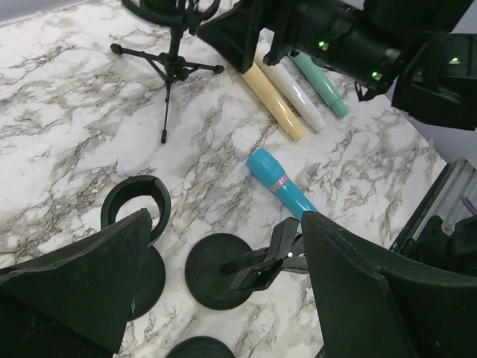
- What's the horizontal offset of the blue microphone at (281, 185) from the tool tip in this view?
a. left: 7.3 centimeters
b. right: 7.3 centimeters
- b. right: 7.3 centimeters
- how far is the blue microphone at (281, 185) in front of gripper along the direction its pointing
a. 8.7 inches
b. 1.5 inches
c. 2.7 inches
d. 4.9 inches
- a. 8.7 inches
